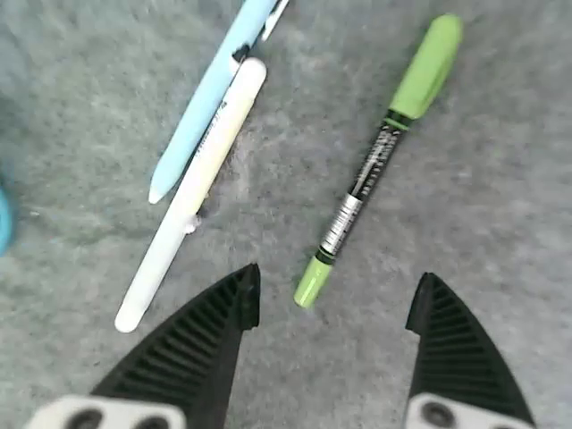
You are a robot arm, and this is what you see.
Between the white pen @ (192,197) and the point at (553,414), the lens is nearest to the white pen @ (192,197).
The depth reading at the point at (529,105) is 7 inches.
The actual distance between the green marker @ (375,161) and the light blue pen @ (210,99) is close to 3 inches.
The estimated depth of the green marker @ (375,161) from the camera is 7 inches.
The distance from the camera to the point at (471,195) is 8 inches.
